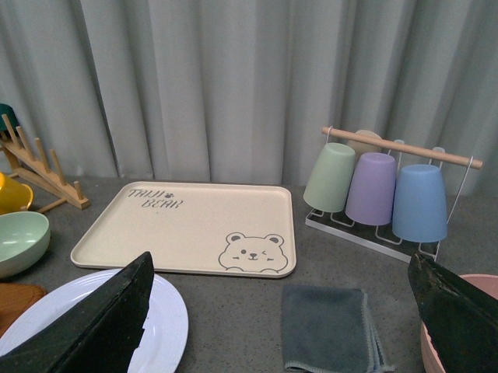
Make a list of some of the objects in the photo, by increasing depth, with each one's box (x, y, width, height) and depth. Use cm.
1. white plate: [0, 270, 188, 103]; 36.2 cm
2. dark gray cloth: [282, 284, 112, 89]; 39.8 cm
3. brown wooden board: [0, 283, 47, 53]; 43.5 cm
4. blue cup: [392, 164, 55, 79]; 46.0 cm
5. purple cup: [345, 152, 52, 74]; 49.8 cm
6. green cup: [303, 143, 53, 70]; 53.9 cm
7. light green bowl: [0, 211, 51, 67]; 54.1 cm
8. cup drying rack: [305, 127, 177, 136]; 55.7 cm
9. yellow mug: [0, 173, 33, 42]; 56.4 cm
10. beige bear tray: [71, 182, 225, 95]; 59.6 cm
11. green cup: [0, 103, 19, 28]; 69.3 cm
12. wooden dish rack: [0, 114, 90, 99]; 78.3 cm

